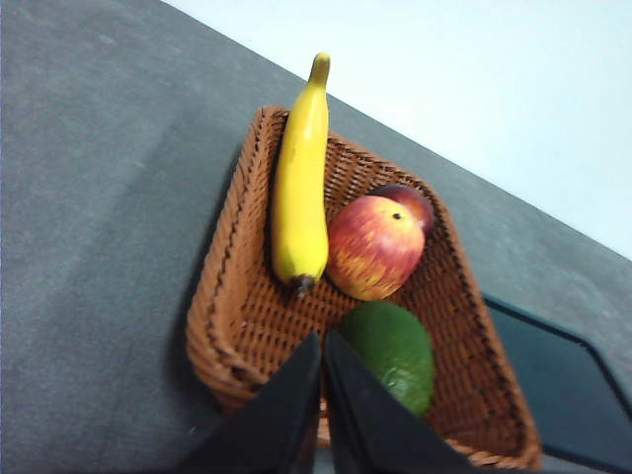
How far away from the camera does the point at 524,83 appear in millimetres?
689

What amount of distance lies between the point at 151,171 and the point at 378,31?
1.445ft

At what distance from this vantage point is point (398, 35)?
2.112ft

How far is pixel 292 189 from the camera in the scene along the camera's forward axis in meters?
0.321

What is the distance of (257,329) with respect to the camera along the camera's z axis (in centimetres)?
26.8

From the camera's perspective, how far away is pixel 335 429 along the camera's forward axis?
0.326 feet

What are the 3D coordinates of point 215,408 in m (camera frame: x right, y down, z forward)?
(-0.054, 0.085, 0.225)

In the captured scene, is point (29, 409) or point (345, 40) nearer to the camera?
point (29, 409)

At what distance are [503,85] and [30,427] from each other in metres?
0.715

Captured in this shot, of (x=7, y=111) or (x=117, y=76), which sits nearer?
(x=7, y=111)

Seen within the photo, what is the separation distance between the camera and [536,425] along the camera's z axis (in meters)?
0.353

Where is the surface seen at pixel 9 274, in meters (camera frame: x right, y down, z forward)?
(-0.155, 0.018, 0.222)

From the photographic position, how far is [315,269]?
275mm

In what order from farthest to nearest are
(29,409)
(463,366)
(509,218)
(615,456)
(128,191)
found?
(509,218) > (615,456) > (128,191) > (463,366) > (29,409)

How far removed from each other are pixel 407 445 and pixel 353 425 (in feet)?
0.038

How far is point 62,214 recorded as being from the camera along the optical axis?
0.265 metres

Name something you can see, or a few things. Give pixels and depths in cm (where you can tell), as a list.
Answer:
- basket [232, 327]
- avocado [394, 350]: 23.4 cm
- apple [374, 248]: 30.0 cm
- darker fruit [410, 197]: 36.4 cm
- banana [301, 189]: 32.2 cm

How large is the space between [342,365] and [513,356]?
1.198ft
